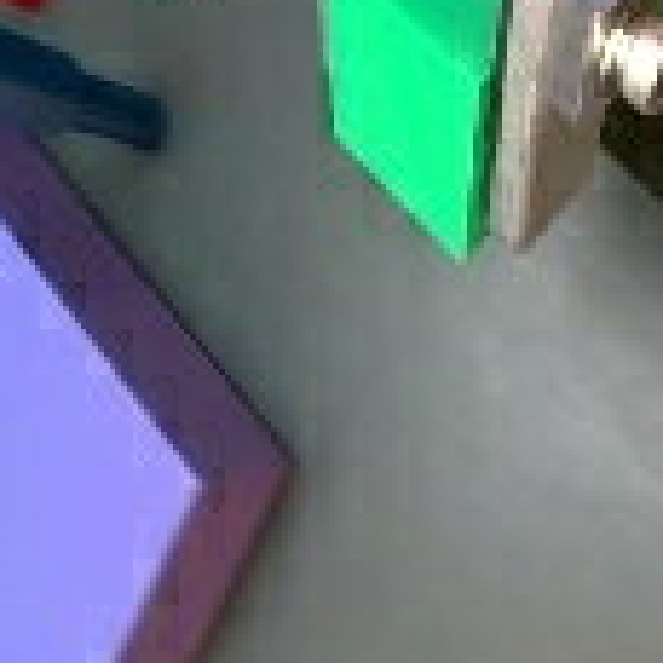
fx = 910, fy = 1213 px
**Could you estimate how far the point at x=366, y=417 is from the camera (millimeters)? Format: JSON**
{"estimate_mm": 288}

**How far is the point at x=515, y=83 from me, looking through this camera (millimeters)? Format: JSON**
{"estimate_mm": 123}

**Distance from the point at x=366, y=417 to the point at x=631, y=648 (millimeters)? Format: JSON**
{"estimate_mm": 94}

